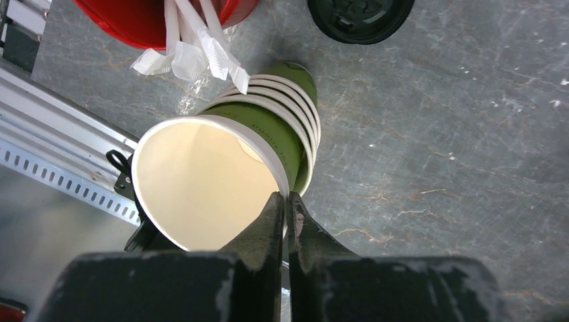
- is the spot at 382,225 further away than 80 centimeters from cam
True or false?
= false
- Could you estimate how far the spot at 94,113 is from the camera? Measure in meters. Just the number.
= 0.344
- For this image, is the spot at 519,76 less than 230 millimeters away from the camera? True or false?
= false
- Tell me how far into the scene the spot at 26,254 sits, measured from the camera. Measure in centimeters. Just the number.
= 44.6
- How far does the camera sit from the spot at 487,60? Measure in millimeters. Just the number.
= 318
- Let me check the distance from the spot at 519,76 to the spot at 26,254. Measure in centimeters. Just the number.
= 72.1
